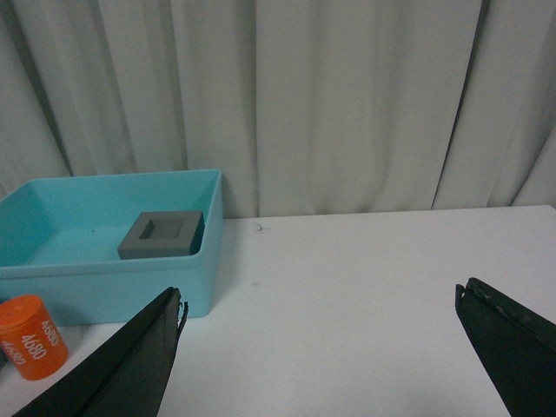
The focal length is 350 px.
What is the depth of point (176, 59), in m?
0.491
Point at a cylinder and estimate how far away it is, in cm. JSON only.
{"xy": [31, 342], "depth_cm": 34.1}
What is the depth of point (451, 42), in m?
0.467
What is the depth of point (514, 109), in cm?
52.2
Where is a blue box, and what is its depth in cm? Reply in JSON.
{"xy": [64, 226], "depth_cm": 60.4}
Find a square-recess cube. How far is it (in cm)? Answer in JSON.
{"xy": [159, 234], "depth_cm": 46.5}
